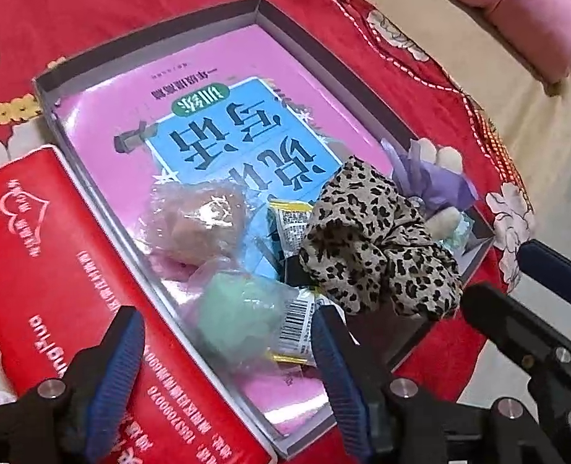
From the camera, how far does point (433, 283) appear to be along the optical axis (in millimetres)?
184

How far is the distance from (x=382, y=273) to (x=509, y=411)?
0.411ft

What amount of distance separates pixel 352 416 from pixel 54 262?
4.87 inches

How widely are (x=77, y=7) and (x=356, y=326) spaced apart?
0.388 m

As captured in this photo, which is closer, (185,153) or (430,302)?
(430,302)

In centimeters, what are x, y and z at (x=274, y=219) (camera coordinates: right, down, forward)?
(-0.7, -0.8, 24.3)

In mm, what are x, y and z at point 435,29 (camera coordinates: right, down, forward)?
(215, -270, 439)

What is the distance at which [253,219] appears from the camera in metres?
0.253

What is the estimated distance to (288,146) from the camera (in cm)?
28.4

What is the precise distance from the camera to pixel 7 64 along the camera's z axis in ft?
0.815

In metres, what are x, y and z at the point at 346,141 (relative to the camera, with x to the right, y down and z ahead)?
(0.051, -0.073, 0.303)

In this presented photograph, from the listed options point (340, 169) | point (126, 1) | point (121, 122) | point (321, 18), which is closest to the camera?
point (340, 169)

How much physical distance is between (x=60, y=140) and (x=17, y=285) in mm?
129

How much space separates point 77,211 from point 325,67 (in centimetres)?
25.2

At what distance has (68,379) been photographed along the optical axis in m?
0.077

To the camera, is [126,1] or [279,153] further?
[126,1]

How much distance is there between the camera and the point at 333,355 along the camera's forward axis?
0.100 m

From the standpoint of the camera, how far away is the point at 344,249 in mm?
205

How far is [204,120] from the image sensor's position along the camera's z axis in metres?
0.273

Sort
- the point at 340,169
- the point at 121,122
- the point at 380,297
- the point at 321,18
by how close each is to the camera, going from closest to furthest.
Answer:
the point at 380,297
the point at 340,169
the point at 121,122
the point at 321,18

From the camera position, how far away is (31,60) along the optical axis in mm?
257

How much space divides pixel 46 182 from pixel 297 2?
1.102 feet

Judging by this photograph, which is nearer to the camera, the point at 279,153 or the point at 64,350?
the point at 64,350
